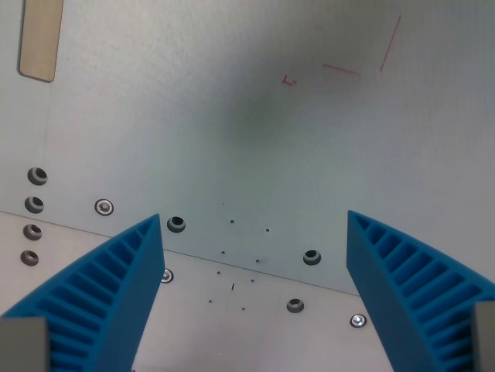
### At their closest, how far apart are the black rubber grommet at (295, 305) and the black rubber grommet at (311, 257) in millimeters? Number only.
42

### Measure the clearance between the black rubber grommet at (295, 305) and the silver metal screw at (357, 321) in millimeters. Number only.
52

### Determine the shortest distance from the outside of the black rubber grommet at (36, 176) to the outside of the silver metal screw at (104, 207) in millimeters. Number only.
48

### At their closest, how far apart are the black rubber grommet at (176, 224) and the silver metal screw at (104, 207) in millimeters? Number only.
52

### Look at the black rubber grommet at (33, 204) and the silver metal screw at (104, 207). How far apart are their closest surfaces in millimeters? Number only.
49

